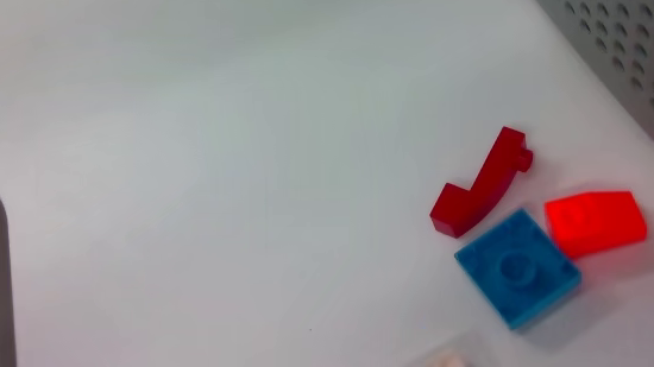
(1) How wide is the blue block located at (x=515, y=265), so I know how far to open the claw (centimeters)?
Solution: Width-wise, the blue block located at (x=515, y=265) comes in at 3.0 centimeters.
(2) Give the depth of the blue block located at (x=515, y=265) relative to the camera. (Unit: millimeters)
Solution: The camera sees the blue block located at (x=515, y=265) at a depth of 261 millimeters.
